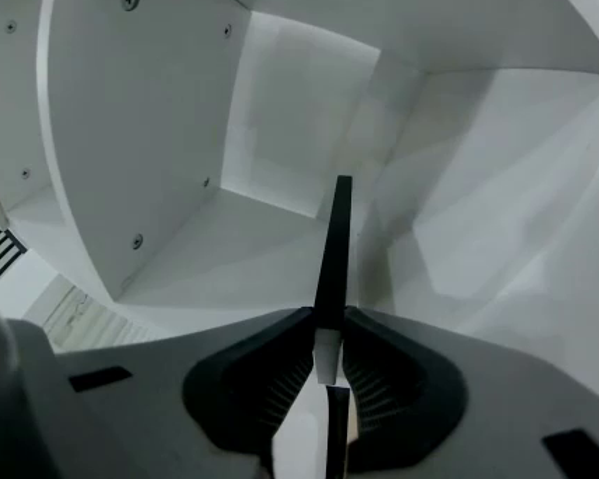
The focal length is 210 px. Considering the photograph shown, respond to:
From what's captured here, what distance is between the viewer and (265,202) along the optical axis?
13.79 inches

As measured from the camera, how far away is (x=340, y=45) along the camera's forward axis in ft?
0.629

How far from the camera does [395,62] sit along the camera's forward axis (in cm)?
17.3

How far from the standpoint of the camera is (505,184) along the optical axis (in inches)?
3.10

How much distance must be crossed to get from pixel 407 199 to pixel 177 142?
0.733ft

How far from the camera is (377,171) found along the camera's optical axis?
26.0cm

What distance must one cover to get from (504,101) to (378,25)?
11.6 centimetres

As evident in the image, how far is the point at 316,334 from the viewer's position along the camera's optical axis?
0.108 m

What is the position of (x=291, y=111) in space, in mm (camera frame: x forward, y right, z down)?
(257, -15, -174)

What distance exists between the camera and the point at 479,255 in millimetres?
93

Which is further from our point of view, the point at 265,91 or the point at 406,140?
the point at 265,91

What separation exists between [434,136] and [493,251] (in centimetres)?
12.1

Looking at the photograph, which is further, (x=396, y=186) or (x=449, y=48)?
(x=396, y=186)

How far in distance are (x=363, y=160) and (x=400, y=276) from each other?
16.9cm

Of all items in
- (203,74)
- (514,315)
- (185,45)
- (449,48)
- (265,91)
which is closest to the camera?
(514,315)

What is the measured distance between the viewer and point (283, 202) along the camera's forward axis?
1.128 ft

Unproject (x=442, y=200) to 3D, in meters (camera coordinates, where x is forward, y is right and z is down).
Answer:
(0.131, 0.105, -0.026)

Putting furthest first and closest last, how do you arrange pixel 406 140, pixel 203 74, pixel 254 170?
pixel 254 170 > pixel 406 140 > pixel 203 74

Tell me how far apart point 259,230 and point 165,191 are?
123mm

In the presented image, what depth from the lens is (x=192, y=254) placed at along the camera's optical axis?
0.220m

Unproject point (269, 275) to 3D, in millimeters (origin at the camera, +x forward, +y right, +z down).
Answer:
(232, -33, 39)

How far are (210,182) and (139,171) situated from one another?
133mm
